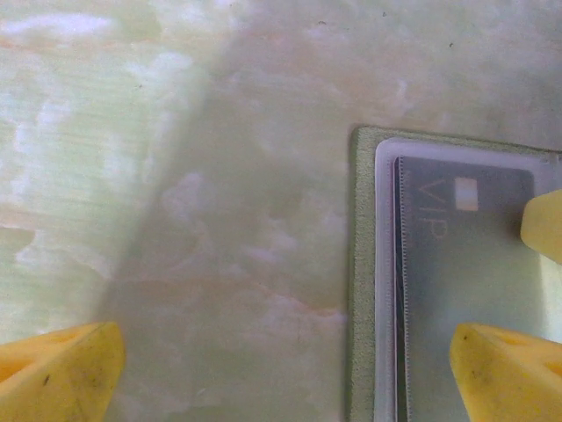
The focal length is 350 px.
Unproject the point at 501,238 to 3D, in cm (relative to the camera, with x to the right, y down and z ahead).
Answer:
(8.0, 1.0, 12.4)

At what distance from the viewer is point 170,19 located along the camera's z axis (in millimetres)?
109

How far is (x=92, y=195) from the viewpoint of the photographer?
9.8cm

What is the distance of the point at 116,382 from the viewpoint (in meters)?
0.09

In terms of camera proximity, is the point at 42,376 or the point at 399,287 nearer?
the point at 42,376

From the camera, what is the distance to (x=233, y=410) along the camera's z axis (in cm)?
10.0

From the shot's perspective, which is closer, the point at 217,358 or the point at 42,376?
the point at 42,376

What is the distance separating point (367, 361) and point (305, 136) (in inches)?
2.96

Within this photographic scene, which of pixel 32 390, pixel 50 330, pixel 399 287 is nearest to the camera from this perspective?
pixel 32 390

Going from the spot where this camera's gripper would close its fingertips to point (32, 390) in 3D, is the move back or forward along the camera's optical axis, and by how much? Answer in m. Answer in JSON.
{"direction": "back", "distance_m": 0.032}

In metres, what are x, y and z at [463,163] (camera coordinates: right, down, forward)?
(0.066, -0.017, 0.125)

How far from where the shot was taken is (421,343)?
0.11 meters

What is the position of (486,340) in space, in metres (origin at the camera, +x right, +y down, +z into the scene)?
(0.047, 0.030, 0.078)

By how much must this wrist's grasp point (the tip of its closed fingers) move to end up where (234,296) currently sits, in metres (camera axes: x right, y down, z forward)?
(-0.015, -0.004, 0.008)

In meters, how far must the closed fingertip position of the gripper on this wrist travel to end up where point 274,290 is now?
0.01

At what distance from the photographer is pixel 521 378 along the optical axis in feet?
0.22

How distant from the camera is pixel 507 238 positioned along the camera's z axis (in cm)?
12.5

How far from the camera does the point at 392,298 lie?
0.372ft

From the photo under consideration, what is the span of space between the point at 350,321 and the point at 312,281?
0.02 meters

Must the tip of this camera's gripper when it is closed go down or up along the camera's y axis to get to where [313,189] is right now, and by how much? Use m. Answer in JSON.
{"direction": "up", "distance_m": 0.037}

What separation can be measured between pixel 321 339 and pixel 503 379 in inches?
1.95

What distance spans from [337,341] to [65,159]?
0.10 metres

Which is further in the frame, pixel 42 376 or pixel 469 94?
pixel 469 94

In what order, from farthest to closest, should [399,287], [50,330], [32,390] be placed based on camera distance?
[399,287] → [50,330] → [32,390]

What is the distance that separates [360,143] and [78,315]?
0.10 meters

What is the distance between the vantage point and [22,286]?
0.303 feet
